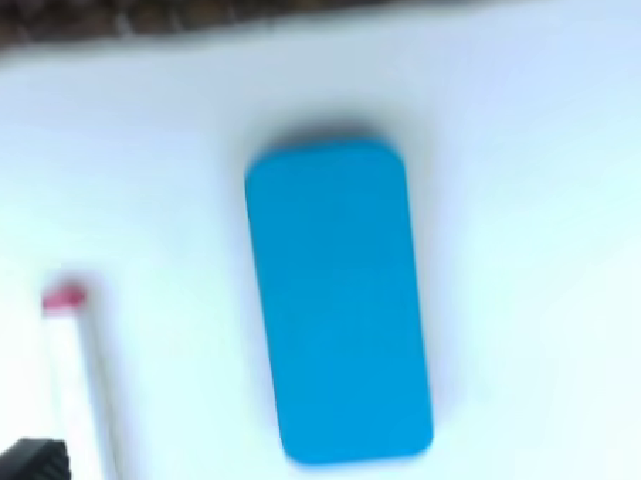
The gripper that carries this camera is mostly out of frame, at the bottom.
How far to the left or right of where the gripper is pointing is the blue rectangular eraser block? Answer in a sentence. The side offset from the fingertips to the blue rectangular eraser block works out to 0.004 meters left.
Give the along-axis distance from the fingertip plane to the blue rectangular eraser block. Answer in a sentence. In the pointing direction, the distance still to close between the jaws and the blue rectangular eraser block is 0.134 meters.
